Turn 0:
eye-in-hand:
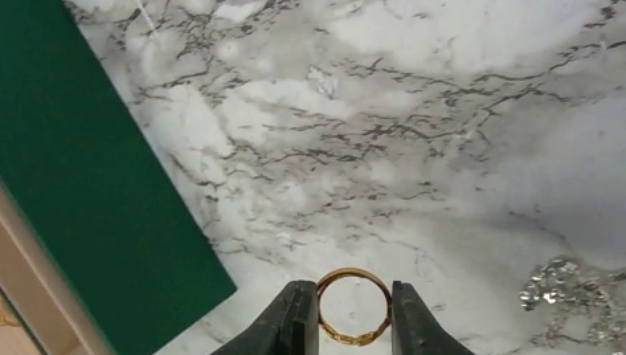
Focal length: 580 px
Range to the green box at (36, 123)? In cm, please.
22.5

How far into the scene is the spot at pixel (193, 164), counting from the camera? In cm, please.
23.7

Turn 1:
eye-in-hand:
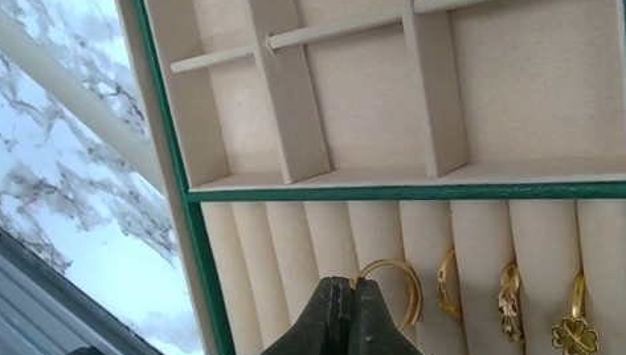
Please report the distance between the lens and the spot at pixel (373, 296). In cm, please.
12.4

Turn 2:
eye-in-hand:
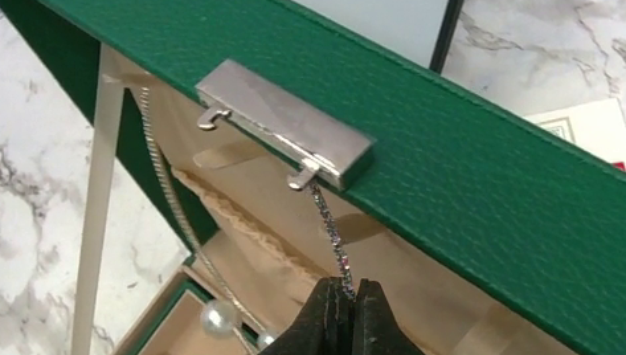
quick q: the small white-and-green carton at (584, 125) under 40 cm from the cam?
yes

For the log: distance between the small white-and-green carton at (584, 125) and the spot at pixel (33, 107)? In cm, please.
38.2

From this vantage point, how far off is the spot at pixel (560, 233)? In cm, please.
7.7

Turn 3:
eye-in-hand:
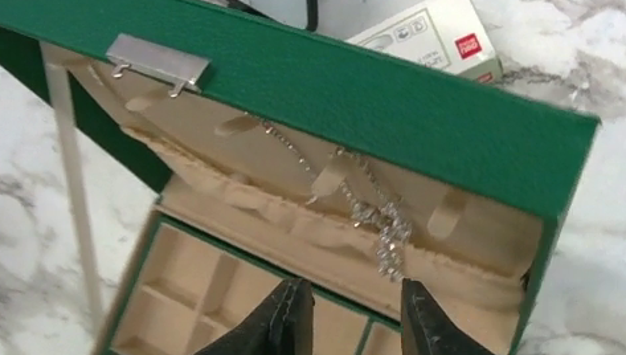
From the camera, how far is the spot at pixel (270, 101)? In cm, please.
15.3

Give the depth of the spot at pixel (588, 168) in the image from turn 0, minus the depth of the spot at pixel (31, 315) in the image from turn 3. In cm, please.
-31.9

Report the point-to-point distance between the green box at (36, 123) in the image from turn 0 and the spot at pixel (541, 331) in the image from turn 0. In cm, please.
19.2

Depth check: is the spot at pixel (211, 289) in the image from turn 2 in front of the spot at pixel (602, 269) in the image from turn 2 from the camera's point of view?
no

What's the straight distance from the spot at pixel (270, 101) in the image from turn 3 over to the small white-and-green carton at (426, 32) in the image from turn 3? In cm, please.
21.5

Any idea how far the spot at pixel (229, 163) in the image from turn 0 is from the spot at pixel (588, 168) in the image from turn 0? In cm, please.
13.2

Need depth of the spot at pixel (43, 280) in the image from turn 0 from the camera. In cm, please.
21.3

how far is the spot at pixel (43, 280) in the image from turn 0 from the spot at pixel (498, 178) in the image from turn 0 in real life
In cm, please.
16.2

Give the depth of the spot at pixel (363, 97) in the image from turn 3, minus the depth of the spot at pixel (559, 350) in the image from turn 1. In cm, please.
2.0

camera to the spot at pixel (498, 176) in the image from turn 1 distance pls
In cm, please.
12.7

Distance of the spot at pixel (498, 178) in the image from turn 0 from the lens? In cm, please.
15.3

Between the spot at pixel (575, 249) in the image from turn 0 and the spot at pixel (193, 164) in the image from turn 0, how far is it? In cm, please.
15.0

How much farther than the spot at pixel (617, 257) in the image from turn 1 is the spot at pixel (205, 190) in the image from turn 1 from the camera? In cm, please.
8.4

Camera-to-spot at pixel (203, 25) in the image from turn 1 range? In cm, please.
20.4

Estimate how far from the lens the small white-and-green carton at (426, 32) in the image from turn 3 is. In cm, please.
34.2

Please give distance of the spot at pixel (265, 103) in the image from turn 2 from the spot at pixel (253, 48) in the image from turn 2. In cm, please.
1.6

